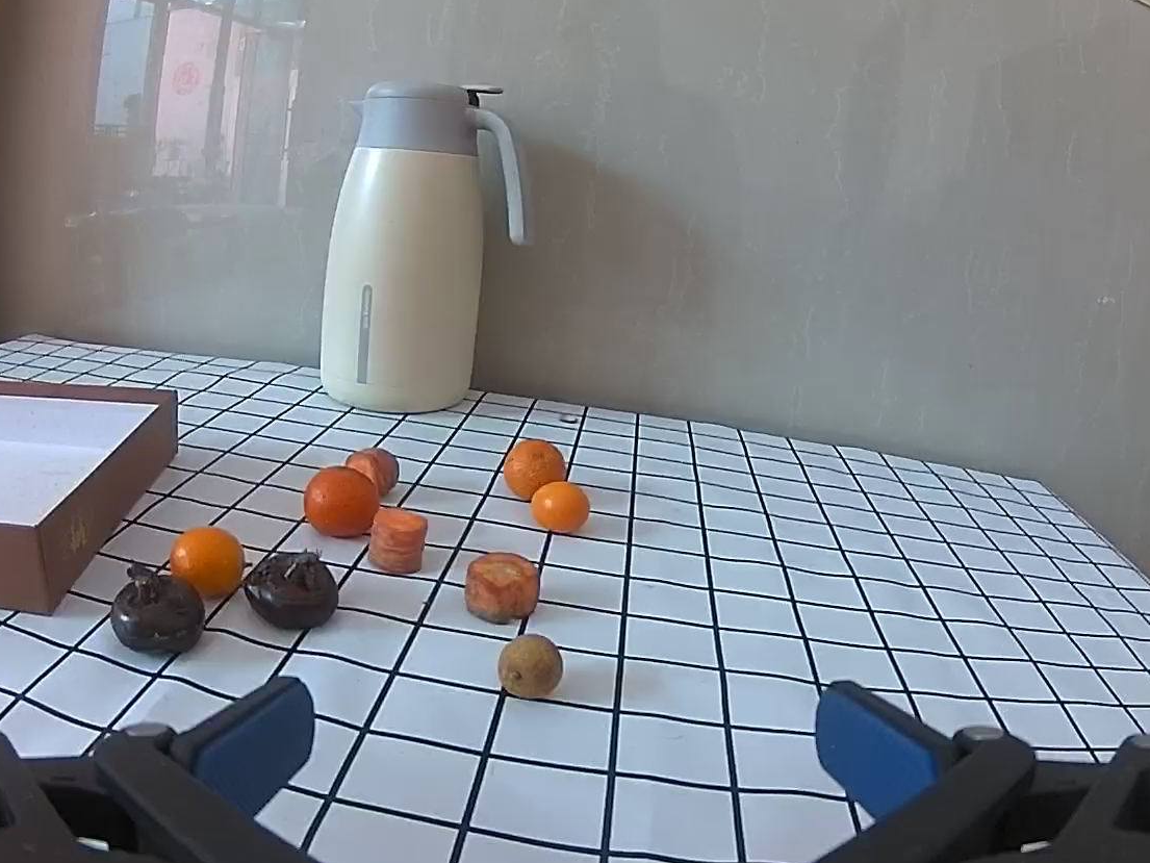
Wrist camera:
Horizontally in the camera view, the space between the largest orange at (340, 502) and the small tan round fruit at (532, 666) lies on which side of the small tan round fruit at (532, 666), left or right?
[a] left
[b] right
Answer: a
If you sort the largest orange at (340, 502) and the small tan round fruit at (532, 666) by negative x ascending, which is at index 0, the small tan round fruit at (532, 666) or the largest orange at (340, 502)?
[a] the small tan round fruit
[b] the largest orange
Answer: a
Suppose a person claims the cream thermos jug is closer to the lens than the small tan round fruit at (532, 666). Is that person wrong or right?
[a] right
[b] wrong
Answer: b
